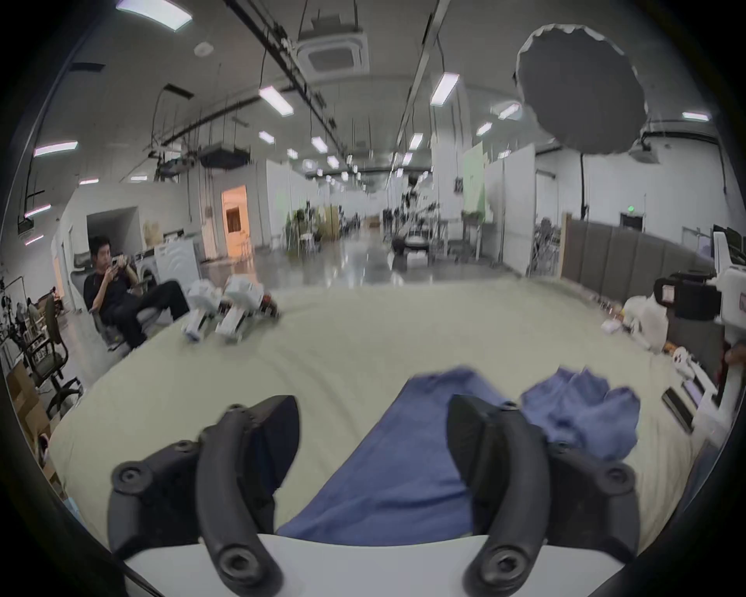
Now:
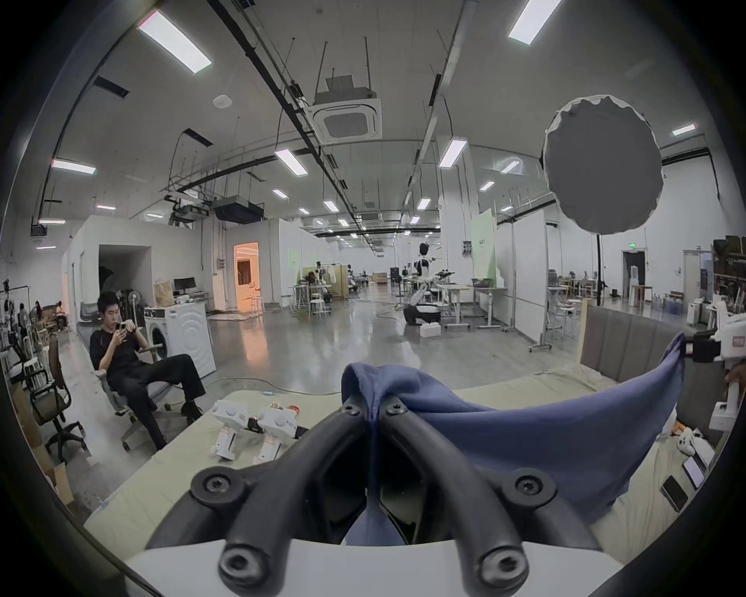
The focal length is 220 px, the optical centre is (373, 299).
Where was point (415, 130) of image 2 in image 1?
[406, 66]
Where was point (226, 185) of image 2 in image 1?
[210, 132]
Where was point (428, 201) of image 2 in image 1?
[420, 138]
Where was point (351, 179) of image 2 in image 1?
[340, 117]
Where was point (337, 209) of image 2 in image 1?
[326, 149]
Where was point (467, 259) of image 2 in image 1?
[458, 197]
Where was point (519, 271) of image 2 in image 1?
[508, 206]
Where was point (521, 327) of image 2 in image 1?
[509, 261]
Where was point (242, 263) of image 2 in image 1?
[231, 212]
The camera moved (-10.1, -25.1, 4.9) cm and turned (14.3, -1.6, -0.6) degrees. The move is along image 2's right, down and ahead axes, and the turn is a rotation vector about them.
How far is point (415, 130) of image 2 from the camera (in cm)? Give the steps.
Same point in image 1: (406, 66)
Lens distortion: too large to triangulate
Depth ≈ 454.9 cm
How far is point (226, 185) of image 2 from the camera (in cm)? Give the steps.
Same point in image 1: (210, 132)
Lens distortion: too large to triangulate
Depth ≈ 513.0 cm
